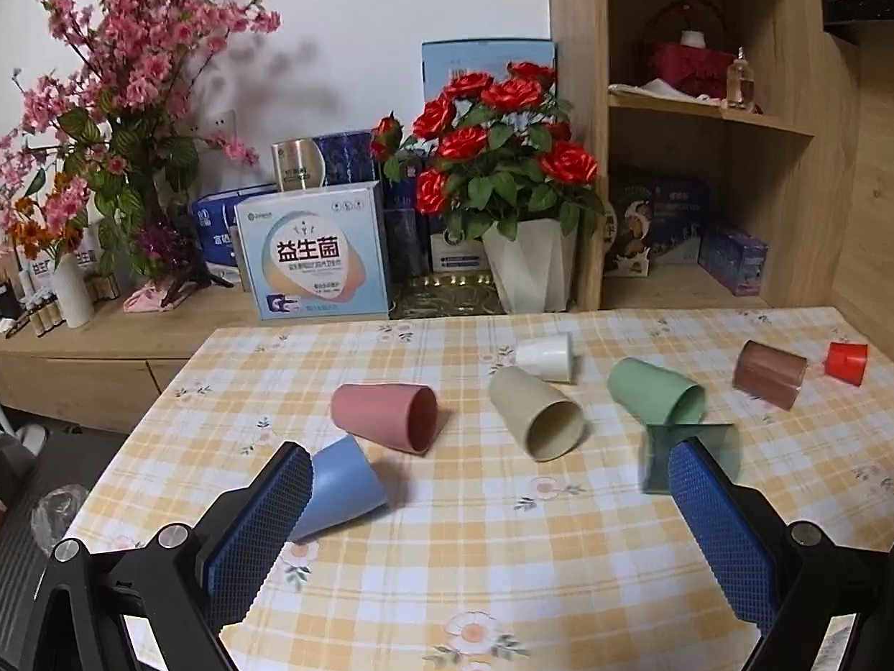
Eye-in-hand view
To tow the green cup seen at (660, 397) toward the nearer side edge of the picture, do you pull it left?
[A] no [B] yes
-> [A]
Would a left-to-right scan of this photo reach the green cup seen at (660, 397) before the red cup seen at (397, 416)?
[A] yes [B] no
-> [B]
